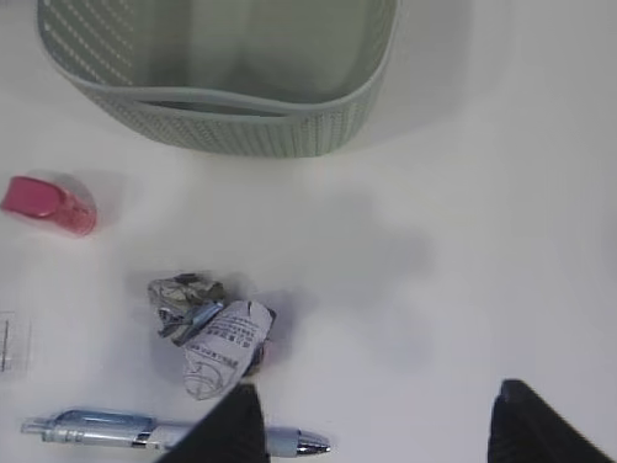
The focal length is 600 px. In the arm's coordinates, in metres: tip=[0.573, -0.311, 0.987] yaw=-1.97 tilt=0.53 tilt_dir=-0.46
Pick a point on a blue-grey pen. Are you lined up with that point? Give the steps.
Blue-grey pen: at (78, 425)
Going straight down, the gripper lands at: (353, 358)
Error right in the picture ≈ -0.133 m
Error up in the picture ≈ -0.031 m
Picture right, in the arm's axes = (cos(yaw), sin(yaw)) = (cos(-1.97), sin(-1.97)) = (-0.389, -0.921)
Picture up, in the arm's axes = (-sin(yaw), cos(yaw)) = (0.921, -0.389)
Move = error right · picture right + error up · picture up = -0.133 · (-0.389, -0.921) + (-0.031) · (0.921, -0.389) = (0.023, 0.135) m
Target = tip + move = (0.573, -0.311) + (0.023, 0.135) = (0.596, -0.176) m
Distance to move = √(0.023² + 0.135²) = 0.137 m
Lined up (within 0.02 m)? 0.137 ≥ 0.02, so no
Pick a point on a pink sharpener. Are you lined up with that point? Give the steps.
Pink sharpener: at (31, 197)
Going straight down, the gripper lands at: (353, 358)
Error right in the picture ≈ -0.154 m
Error up in the picture ≈ 0.078 m
Picture right, in the arm's axes = (cos(yaw), sin(yaw)) = (cos(-1.97), sin(-1.97)) = (-0.389, -0.921)
Picture up, in the arm's axes = (-sin(yaw), cos(yaw)) = (0.921, -0.389)
Move = error right · picture right + error up · picture up = -0.154 · (-0.389, -0.921) + 0.078 · (0.921, -0.389) = (0.132, 0.111) m
Target = tip + move = (0.573, -0.311) + (0.132, 0.111) = (0.705, -0.200) m
Distance to move = √(0.132² + 0.111²) = 0.172 m
Lined up (within 0.02 m)? 0.172 ≥ 0.02, so no
